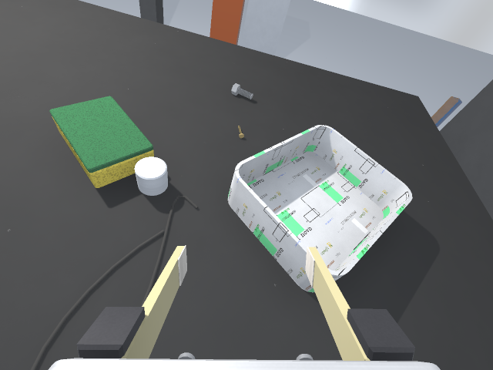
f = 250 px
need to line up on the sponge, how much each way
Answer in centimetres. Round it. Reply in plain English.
For the TCP to aim directly at the sponge, the required in-plane correction is 15 cm to the left and 7 cm up.

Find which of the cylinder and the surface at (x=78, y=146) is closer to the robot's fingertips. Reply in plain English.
Of the cylinder and the surface at (x=78, y=146), the manipulator's fingertips sit nearer to the cylinder.

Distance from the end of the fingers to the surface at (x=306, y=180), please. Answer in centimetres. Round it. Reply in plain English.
The distance from the fingertips to the surface at (x=306, y=180) is 20 cm.

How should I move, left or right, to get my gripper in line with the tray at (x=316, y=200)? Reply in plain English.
To bring the tool in line with the tray, nudge it right.

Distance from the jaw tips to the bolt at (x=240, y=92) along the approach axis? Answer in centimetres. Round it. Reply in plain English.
Moving straight along its axis, the tool tip reaches the level of the bolt at (x=240, y=92) after 30 cm.

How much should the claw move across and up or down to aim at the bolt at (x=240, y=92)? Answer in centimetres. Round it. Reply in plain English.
In the wrist camera view, aligning the jaws with the bolt at (x=240, y=92) takes a move of 1 cm to the left and 13 cm up.

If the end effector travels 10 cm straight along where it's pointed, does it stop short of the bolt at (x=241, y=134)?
Yes.

